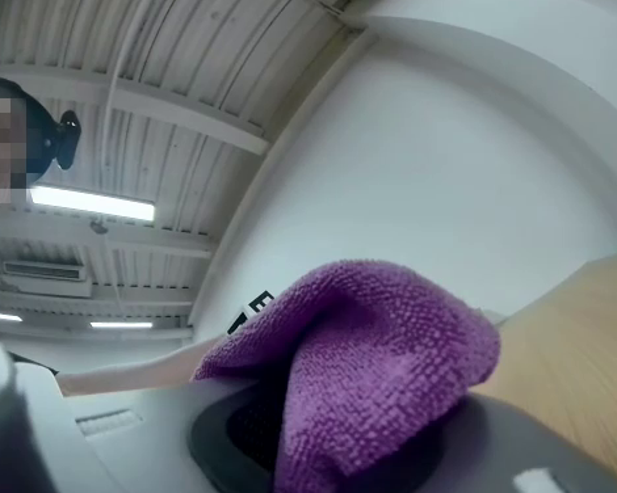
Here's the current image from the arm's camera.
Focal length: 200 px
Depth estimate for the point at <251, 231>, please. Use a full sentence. The image puts the point at <251, 231> at a depth of 204.1 centimeters.
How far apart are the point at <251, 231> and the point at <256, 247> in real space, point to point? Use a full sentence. The point at <251, 231> and the point at <256, 247> sit about 21.3 centimeters from each other.
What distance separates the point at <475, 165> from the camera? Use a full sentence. Looking through the camera, the point at <475, 165> is about 60.6 centimeters away.
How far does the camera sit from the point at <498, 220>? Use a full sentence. In camera coordinates, the point at <498, 220> has a depth of 53.3 centimeters.
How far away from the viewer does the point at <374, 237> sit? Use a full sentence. The point at <374, 237> lies at roughly 96.4 centimeters from the camera.
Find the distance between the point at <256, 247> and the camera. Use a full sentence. From the viewpoint of this photo, the point at <256, 247> is 193.2 centimeters away.
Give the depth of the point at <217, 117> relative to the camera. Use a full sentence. The range from the camera to the point at <217, 117> is 142.6 centimeters.
